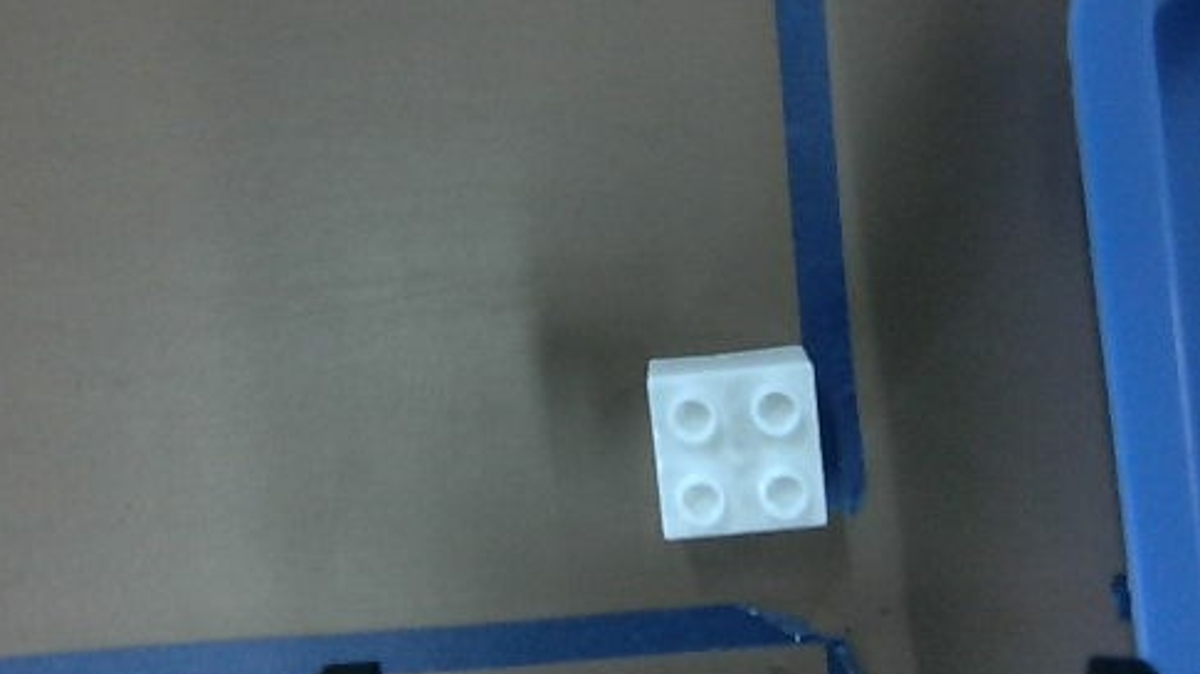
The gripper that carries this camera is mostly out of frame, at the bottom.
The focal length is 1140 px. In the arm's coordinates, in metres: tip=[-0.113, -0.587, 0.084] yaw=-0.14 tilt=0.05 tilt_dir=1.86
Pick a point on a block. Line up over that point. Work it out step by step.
Block: at (734, 428)
Going straight down, the gripper lands at: (725, 540)
Offset right in the image ~ 0.002 m
Offset up in the image ~ 0.022 m
Image right, in the arm's axes = (cos(yaw), sin(yaw)) = (cos(-0.14), sin(-0.14)) = (0.990, -0.140)
Image up, in the arm's axes = (-sin(yaw), cos(yaw)) = (0.140, 0.990)
Move = offset right * image right + offset up * image up = 0.002 * (0.990, -0.140) + 0.022 * (0.140, 0.990) = (0.005, 0.021) m
Goal = tip + move = (-0.113, -0.587) + (0.005, 0.021) = (-0.108, -0.566) m
Distance to move = sqrt(0.005**2 + 0.021**2) = 0.022 m
Lined up already (within 0.02 m)? 0.022 >= 0.02, so no
